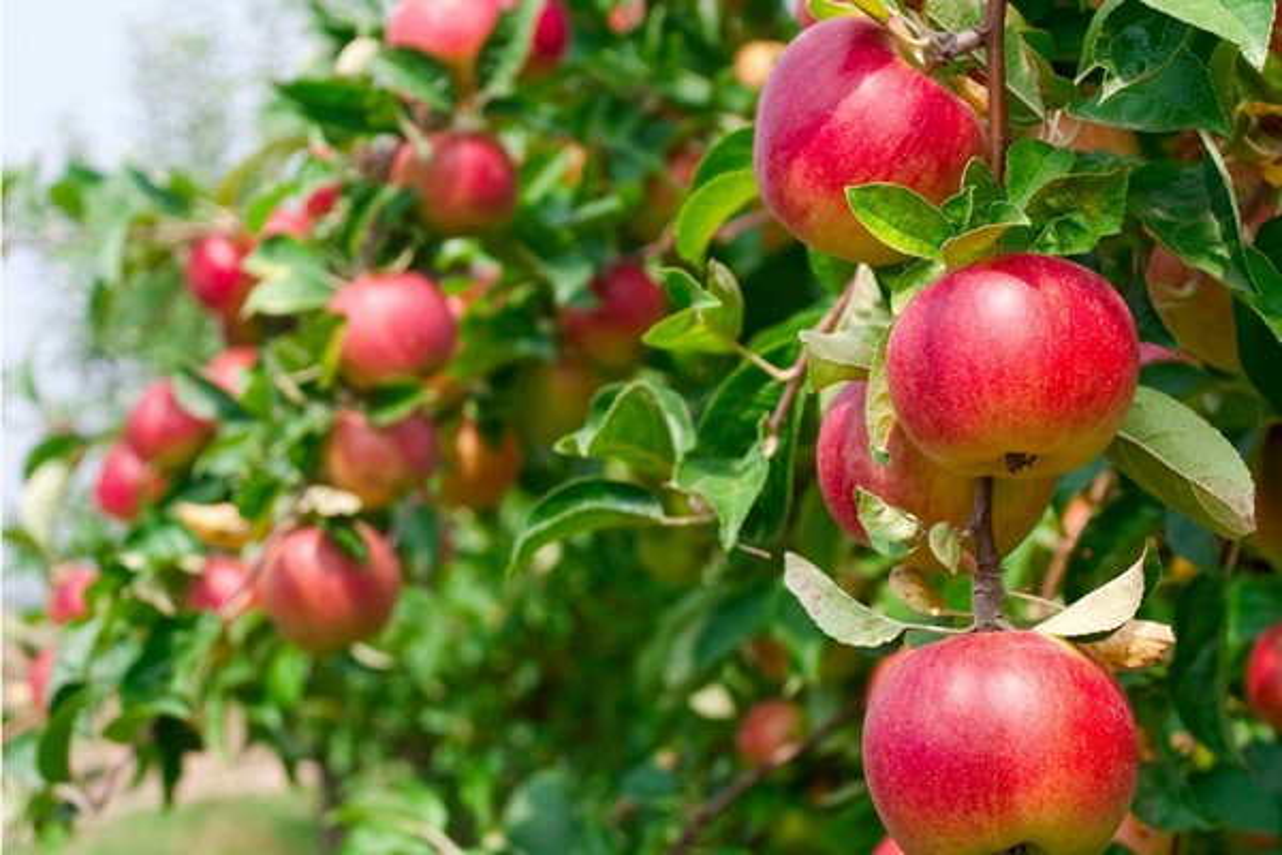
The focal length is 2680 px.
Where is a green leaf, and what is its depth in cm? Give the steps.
Pixel: (584, 514)
Edge pixels: (518, 535), (657, 496)
Span in pixels = √((657 - 518)² + (535 - 496)²) = 144 px
True span ≈ 5.5 cm
Distance = focal length × true span / span in pixels = 2680 × 5.5 / 144 = 102.4 cm
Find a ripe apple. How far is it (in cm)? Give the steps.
Pixel: (1013, 366)
Edge pixels: (892, 387), (1137, 345)
Span in pixels = √((1137 - 892)² + (387 - 345)²) = 249 px
True span ≈ 7.3 cm
Distance = focal length × true span / span in pixels = 2680 × 7.3 / 249 = 78.6 cm
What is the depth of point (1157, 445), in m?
0.84
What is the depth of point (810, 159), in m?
0.88
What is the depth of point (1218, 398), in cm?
107.9
